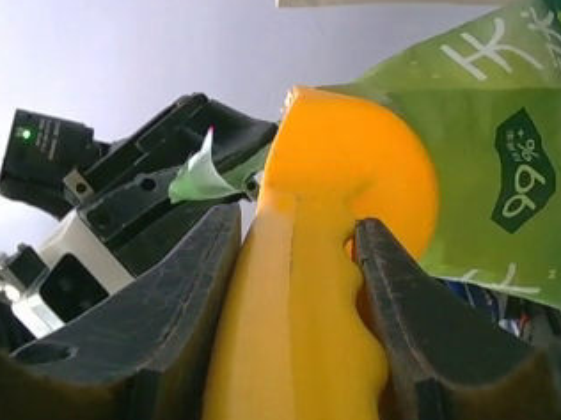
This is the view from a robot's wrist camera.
### Need depth of pixel [48, 31] from the camera.
34.9 inches

### Please determine how far apart pixel [48, 31] and pixel [118, 130] are.
6.4 inches

### What depth does the camera see pixel [47, 46] at?
35.4 inches

### distance camera pixel [118, 130]
38.2 inches

### Going by depth from the camera, is pixel [71, 27] the nearer one relative to pixel [331, 140]?
no

### what is distance between pixel [47, 46] and pixel [331, 140]
32.1 inches

### How much extra distance from the camera does pixel [238, 121] have compared with pixel [448, 355]?
12.4 inches

